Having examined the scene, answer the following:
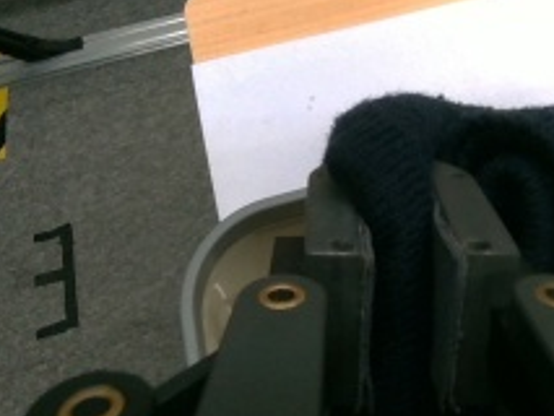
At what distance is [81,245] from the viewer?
102.2cm

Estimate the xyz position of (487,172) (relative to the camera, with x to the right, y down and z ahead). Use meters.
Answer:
(0.046, -0.008, 0.118)

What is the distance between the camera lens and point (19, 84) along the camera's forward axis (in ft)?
3.976

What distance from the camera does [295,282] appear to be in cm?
7.6

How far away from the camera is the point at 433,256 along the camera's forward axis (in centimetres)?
8.8

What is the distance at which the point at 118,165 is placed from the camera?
42.80 inches

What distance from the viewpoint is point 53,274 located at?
100.4 centimetres

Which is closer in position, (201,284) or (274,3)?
(201,284)

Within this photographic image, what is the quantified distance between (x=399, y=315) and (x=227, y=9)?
36.9 centimetres

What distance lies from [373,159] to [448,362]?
34 mm

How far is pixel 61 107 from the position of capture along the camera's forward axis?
116.9 centimetres

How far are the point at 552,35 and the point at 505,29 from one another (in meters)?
0.029

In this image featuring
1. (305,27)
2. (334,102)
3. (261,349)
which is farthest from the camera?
(305,27)

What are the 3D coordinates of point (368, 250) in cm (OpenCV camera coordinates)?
(1.3, 0.6, 8.2)

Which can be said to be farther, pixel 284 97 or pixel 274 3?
pixel 274 3

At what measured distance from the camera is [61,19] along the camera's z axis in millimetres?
1291

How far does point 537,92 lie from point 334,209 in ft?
0.924

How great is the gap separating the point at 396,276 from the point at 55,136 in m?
1.152

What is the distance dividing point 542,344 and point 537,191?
2.27 inches

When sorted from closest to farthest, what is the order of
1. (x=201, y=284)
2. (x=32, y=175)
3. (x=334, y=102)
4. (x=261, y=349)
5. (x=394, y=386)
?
(x=261, y=349) < (x=394, y=386) < (x=201, y=284) < (x=334, y=102) < (x=32, y=175)

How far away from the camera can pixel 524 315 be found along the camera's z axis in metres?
0.067

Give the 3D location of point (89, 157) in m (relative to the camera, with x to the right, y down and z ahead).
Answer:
(-0.354, -0.098, 1.104)
